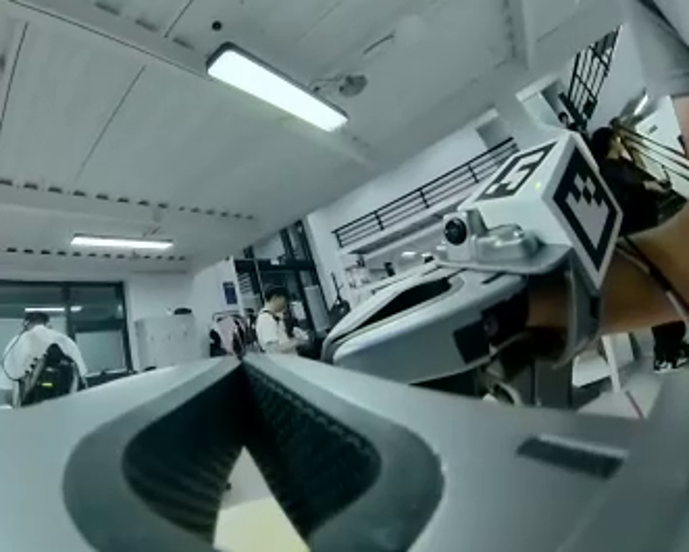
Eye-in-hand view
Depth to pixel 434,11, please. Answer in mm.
around 1894 mm
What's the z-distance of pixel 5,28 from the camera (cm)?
around 63.4 cm
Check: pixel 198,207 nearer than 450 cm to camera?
yes
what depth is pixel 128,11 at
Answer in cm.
around 97.6 cm
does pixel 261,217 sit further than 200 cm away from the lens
yes
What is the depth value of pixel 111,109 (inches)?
around 61.0 in
